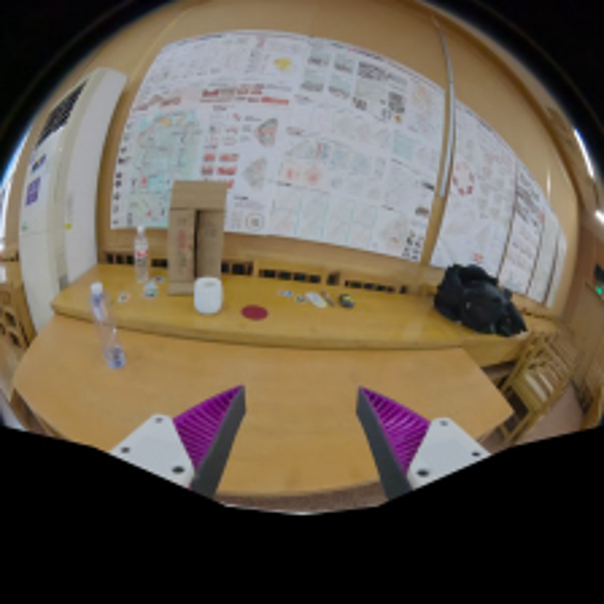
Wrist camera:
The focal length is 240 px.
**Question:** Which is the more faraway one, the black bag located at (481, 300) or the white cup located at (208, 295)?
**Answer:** the black bag

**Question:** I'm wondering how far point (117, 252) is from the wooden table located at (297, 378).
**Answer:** 112.1 centimetres

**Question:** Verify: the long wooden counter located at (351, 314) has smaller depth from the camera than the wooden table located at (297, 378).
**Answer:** no

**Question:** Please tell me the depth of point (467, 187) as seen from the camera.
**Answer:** 103.0 centimetres

